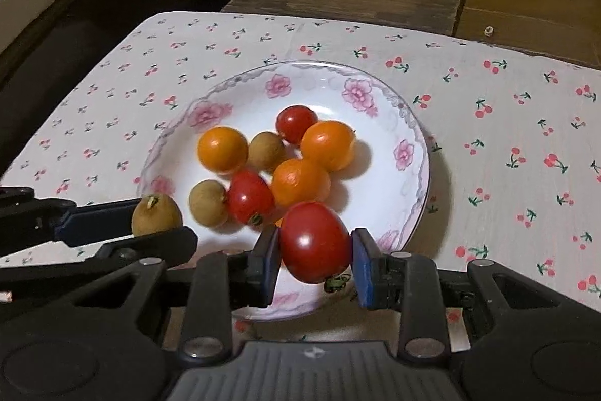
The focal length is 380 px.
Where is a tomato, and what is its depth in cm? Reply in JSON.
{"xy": [314, 241], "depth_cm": 13.4}
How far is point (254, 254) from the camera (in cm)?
11.3
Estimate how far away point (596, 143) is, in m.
0.22
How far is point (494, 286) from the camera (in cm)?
7.5
